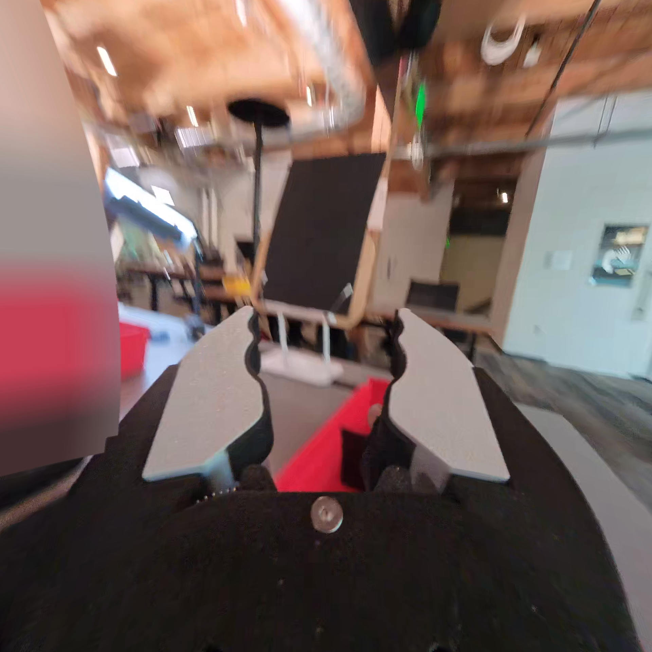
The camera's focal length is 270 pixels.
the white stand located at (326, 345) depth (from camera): 29 inches
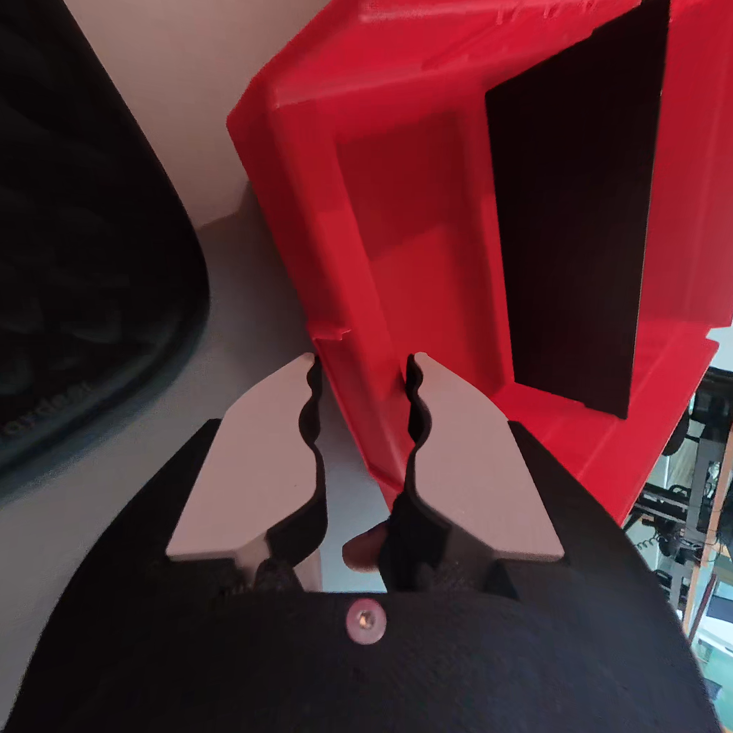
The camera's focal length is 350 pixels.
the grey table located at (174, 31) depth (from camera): 4 inches
